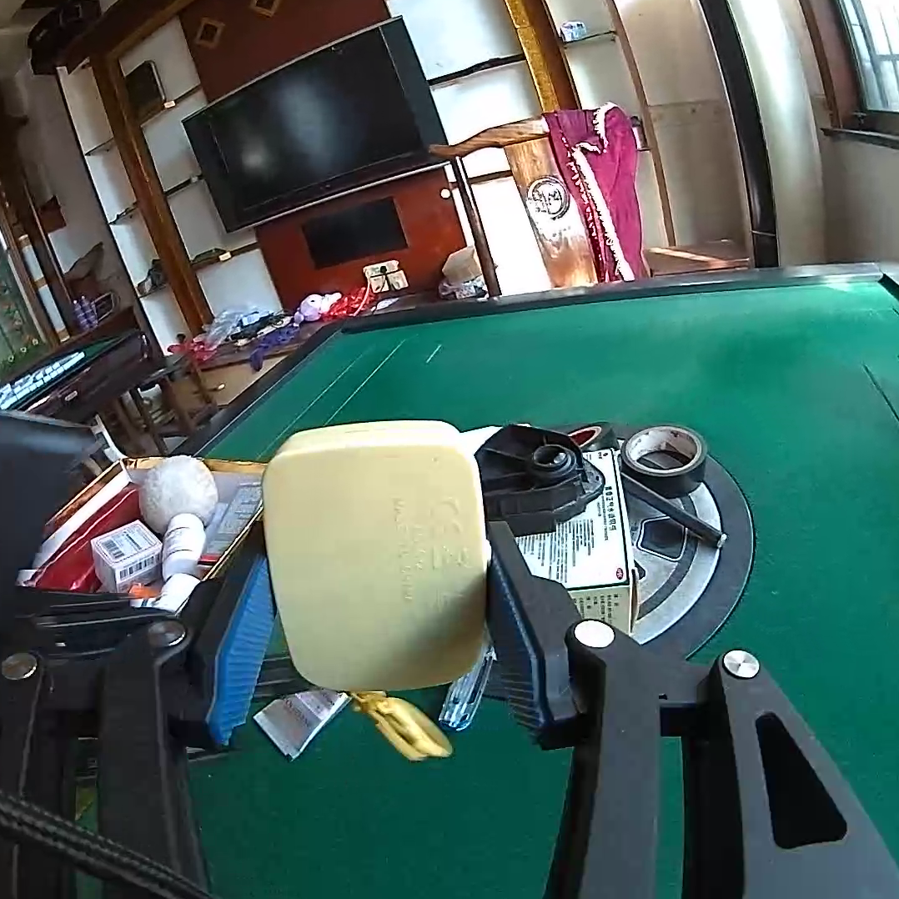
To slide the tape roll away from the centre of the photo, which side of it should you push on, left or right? left
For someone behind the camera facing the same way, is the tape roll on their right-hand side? yes
